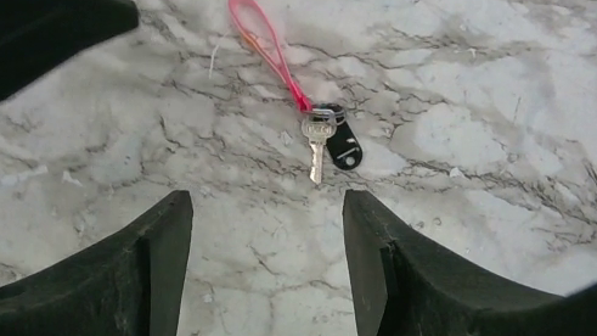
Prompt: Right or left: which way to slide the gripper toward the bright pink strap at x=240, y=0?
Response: Left.

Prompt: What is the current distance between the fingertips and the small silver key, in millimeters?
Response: 199 mm.

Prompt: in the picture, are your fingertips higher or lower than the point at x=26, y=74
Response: Lower.

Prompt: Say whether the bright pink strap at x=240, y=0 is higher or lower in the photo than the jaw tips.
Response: Higher.

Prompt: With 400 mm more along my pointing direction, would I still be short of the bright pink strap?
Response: Nope.

